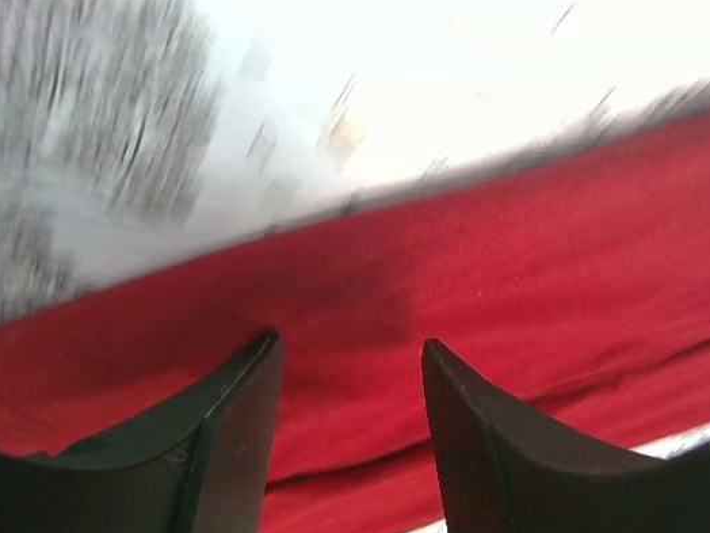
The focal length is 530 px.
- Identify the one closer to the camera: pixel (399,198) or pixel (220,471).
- Pixel (220,471).
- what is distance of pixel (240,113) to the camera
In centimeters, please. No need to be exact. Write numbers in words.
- Ten centimetres.
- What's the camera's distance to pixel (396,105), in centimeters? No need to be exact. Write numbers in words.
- Eleven centimetres.
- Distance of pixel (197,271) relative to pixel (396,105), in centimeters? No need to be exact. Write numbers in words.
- Six centimetres.
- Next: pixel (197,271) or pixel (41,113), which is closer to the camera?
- Pixel (41,113).
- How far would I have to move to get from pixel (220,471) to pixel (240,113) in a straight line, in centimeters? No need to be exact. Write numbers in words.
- Six centimetres.
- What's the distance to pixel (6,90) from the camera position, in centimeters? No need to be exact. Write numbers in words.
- Nine centimetres.
